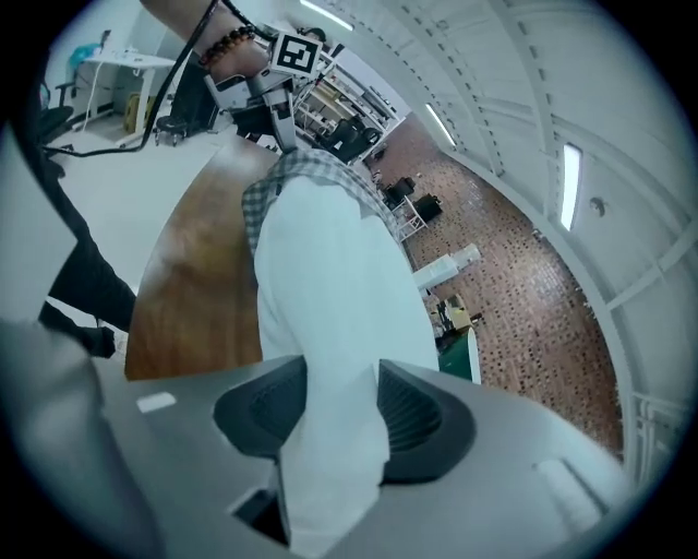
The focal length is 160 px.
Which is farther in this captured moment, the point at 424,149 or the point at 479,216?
the point at 424,149

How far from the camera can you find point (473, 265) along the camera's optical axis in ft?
8.477

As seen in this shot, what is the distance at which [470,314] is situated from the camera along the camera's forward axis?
235.9cm

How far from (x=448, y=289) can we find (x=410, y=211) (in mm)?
2138

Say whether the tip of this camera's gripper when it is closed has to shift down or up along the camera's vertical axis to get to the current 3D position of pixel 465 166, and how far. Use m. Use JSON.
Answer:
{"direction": "up", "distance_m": 2.843}

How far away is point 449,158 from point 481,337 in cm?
466.2

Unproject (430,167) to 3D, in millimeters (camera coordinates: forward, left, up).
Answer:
(4124, -2482, 3185)

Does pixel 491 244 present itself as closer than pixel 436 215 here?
Yes

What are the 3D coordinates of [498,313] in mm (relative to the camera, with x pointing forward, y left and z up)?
(2019, -2389, -625)

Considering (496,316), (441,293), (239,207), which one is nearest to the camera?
(239,207)

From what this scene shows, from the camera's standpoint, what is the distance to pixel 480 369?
191.5 cm

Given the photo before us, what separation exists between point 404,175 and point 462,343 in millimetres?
5208

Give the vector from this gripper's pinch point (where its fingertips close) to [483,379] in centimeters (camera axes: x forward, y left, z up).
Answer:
(170.7, -206.8, -153.6)

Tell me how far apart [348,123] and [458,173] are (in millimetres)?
3066

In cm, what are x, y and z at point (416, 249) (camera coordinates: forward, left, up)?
(367.3, -161.2, 57.9)

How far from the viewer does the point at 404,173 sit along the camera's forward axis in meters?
4.894

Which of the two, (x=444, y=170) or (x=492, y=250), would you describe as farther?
(x=444, y=170)

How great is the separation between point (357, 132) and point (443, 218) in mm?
2568

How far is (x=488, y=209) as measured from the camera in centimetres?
263.3

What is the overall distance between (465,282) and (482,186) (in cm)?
232.2

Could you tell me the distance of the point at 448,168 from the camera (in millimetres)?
3630

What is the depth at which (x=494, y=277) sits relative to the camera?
7.370 feet

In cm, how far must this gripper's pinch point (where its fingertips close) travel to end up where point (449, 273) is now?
308.3

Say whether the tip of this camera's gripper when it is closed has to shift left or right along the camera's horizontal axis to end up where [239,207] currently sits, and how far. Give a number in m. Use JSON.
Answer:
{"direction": "left", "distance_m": 0.277}

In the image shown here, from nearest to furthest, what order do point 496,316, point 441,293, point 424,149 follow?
point 496,316 → point 441,293 → point 424,149

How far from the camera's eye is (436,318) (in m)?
2.402

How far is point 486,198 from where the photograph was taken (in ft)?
8.846
